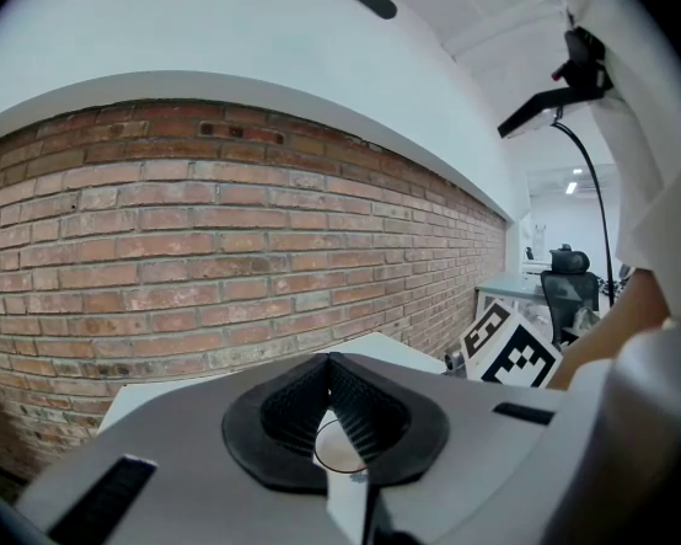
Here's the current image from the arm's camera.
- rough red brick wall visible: Yes.
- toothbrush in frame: No.
